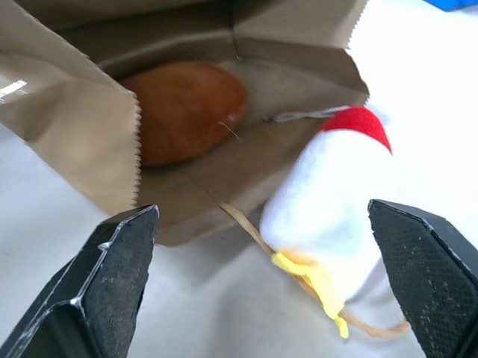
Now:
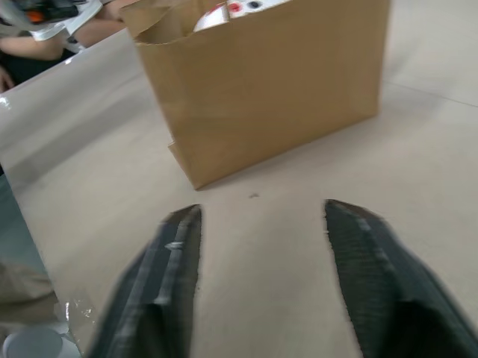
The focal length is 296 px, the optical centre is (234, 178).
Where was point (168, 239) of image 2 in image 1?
on the gripper
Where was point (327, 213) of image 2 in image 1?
on the gripper
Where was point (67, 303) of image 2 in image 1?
out of view
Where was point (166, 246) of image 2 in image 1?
on the gripper
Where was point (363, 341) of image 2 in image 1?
on the gripper
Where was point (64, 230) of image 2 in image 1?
out of view
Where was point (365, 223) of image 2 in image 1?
on the gripper
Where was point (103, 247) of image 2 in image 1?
out of view
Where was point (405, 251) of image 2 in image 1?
on the gripper
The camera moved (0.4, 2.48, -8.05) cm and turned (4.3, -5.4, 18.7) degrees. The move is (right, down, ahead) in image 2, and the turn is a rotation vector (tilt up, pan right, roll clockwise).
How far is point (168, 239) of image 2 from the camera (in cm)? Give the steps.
Same point in image 1: it moves with the camera, so can't triangulate
Depth ≈ 7.2 cm
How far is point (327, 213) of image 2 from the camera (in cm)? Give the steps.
Same point in image 1: it moves with the camera, so can't triangulate
Depth ≈ 10.1 cm
